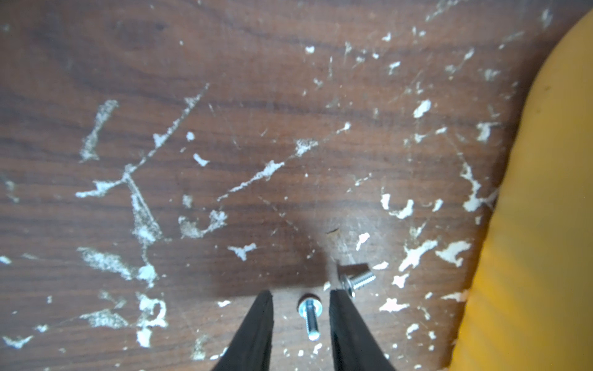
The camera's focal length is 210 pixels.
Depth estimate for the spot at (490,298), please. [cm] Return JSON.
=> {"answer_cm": 10}
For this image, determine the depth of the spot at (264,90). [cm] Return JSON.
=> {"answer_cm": 8}
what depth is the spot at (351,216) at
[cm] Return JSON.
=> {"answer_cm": 10}
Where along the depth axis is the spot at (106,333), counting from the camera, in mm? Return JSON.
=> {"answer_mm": 102}
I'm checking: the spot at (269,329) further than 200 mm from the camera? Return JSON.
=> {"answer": false}
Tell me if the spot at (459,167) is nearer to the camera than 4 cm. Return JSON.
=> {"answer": false}
